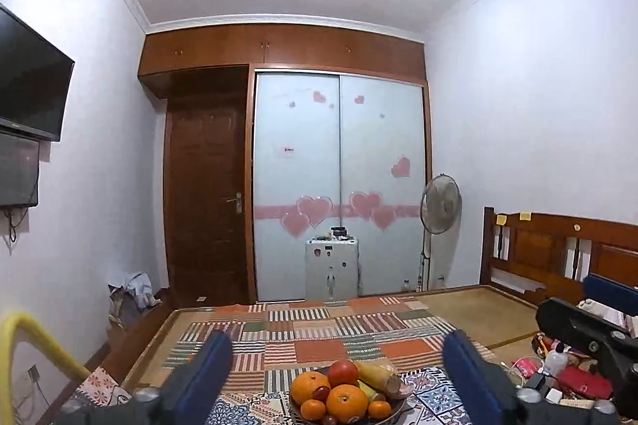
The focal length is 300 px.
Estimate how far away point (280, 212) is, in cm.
229.4
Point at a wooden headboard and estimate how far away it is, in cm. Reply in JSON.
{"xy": [581, 251], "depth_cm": 110.5}
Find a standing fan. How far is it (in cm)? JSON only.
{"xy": [439, 206], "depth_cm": 198.9}
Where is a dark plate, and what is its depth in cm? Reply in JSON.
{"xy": [396, 412], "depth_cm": 40.3}
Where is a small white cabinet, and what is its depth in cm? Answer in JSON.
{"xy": [333, 267], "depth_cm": 204.2}
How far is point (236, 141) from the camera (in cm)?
265.8
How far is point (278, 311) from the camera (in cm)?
142.9
